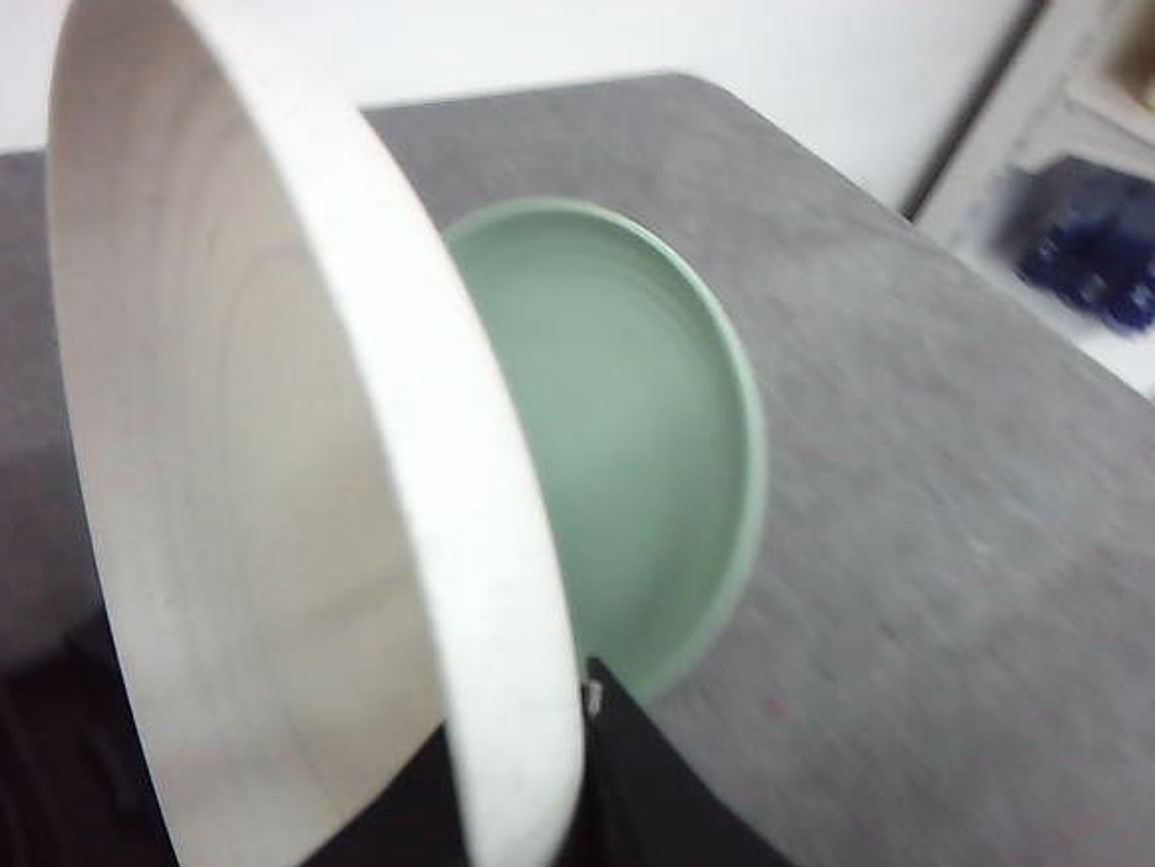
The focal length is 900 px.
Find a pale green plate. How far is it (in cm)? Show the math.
Position in the image: (623, 358)
Edge pixels: (565, 199), (708, 644)
Apparent span = sqrt((708 - 565)**2 + (644 - 199)**2) = 467 px
True span ~ 16.9 cm
Depth = focal length * true span / apparent span = 900 * 16.9 / 467 = 32.6 cm
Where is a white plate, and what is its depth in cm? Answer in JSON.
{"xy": [323, 535], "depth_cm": 18.2}
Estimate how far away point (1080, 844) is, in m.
0.41
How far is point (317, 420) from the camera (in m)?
0.17
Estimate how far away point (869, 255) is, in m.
0.73
